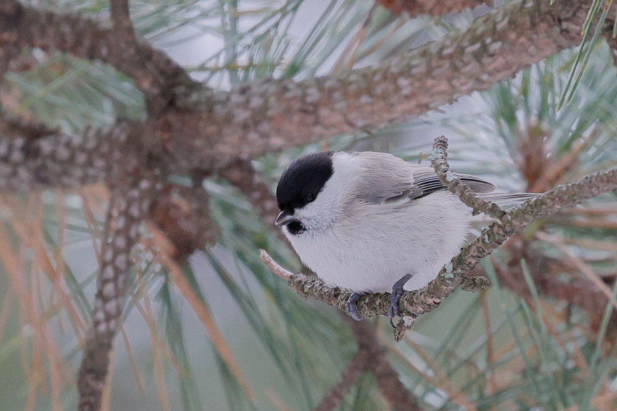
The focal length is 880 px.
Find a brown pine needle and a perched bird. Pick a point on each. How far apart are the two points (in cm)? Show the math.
Brown pine needle: pixel (195, 305), depth ~ 38.6 cm
Perched bird: pixel (373, 221), depth ~ 34.5 cm
Difference across the image ~ 8.3 cm
Depth difference = 38.6 - 34.5 = 4.1 cm
Distance = sqrt(difference across the image**2 + depth difference**2) = sqrt(8.3**2 + 4.1**2) = 9.3 cm
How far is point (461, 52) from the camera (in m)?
0.319
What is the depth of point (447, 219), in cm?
35.1
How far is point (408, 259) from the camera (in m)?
0.334
